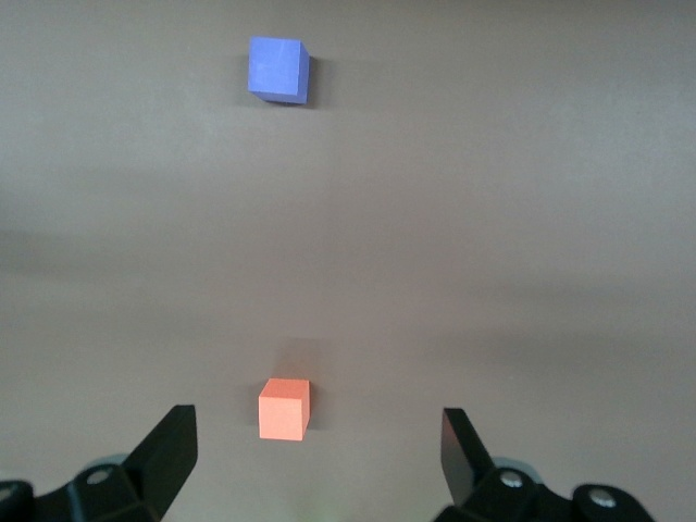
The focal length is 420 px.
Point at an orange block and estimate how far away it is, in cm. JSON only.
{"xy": [284, 399], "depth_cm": 57.5}
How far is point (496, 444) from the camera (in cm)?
62.6
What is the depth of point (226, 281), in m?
0.606
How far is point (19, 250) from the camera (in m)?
0.618
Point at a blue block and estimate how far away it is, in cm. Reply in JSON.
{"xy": [278, 60], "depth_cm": 48.2}
